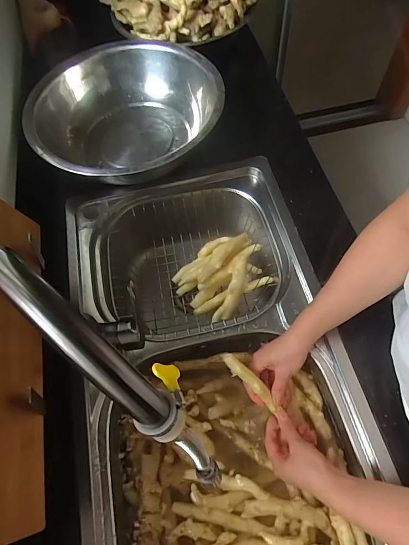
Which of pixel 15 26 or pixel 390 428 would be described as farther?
pixel 15 26

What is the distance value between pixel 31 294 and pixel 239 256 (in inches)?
19.38

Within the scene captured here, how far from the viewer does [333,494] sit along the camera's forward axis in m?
0.41

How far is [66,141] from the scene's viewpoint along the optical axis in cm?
70.0

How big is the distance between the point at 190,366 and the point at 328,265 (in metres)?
0.29

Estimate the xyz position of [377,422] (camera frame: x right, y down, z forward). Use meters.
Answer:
(0.236, 0.205, 0.484)

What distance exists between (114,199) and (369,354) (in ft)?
1.73

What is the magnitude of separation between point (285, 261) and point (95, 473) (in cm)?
44.1

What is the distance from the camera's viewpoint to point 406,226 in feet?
1.32

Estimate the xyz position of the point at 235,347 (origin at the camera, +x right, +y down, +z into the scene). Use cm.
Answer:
(5.2, 12.7, 59.7)

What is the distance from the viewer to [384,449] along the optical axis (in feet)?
1.53

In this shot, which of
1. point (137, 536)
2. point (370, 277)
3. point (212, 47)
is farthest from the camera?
point (212, 47)

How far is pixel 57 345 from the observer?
7.93 inches

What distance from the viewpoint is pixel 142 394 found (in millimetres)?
220

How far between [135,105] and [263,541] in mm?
855

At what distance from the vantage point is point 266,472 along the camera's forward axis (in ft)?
1.75

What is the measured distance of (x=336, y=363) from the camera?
529 millimetres

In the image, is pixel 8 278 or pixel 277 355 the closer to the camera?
pixel 8 278

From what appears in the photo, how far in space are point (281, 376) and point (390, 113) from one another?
72.57 inches

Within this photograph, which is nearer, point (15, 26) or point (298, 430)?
point (298, 430)

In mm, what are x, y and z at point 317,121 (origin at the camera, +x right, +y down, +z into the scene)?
(549, -735, 1718)

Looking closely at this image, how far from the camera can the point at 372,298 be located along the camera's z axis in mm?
457

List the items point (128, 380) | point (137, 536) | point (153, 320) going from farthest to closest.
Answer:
point (153, 320), point (137, 536), point (128, 380)
